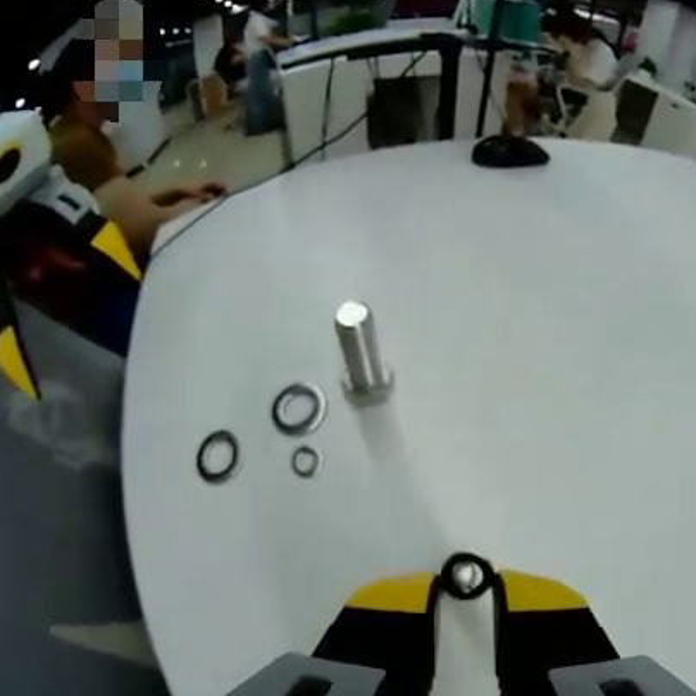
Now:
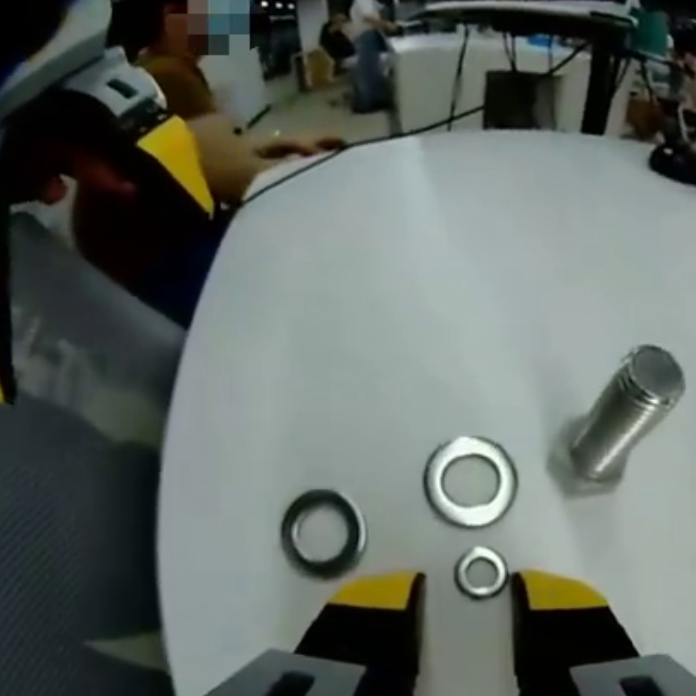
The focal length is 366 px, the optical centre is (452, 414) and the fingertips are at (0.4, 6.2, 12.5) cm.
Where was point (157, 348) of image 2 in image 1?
[105, 376]
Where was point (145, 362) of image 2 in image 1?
[99, 387]
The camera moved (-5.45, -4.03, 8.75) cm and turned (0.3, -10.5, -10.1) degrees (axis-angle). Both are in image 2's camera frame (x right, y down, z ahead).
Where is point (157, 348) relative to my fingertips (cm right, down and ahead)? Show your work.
Match in image 1: (105, 376)
Lens distortion: too large to triangulate
Depth by eye ≈ 17.1 cm
Right of the camera ≈ -18.4 cm
Down from the camera ≈ -4.1 cm
Offset = (right, down, depth) - fingertips = (-18.4, -4.1, 17.1) - (0.4, 6.2, 12.5) = (-18.8, -10.3, 4.6) cm
If I closed now, would that point be between the fingertips? no
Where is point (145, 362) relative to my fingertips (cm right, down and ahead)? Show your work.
Match in image 1: (99, 387)
Lens distortion: too large to triangulate
Depth by eye ≈ 16.2 cm
Right of the camera ≈ -18.6 cm
Down from the camera ≈ -3.1 cm
Offset = (right, down, depth) - fingertips = (-18.6, -3.1, 16.2) - (0.4, 6.2, 12.5) = (-19.0, -9.3, 3.7) cm
If I closed now, would that point be between the fingertips? no
